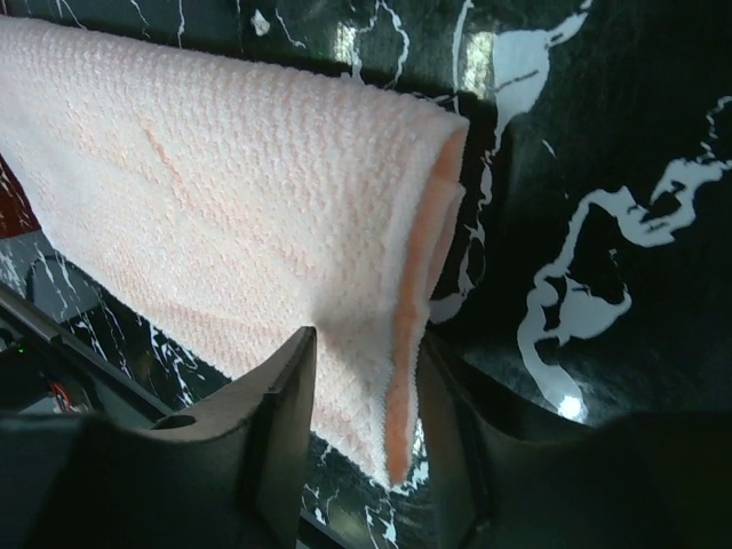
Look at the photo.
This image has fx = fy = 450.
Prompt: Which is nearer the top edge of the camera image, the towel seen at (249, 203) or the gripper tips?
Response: The towel seen at (249, 203).

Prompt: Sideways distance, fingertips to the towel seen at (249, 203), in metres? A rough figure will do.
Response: 0.04 metres to the left.

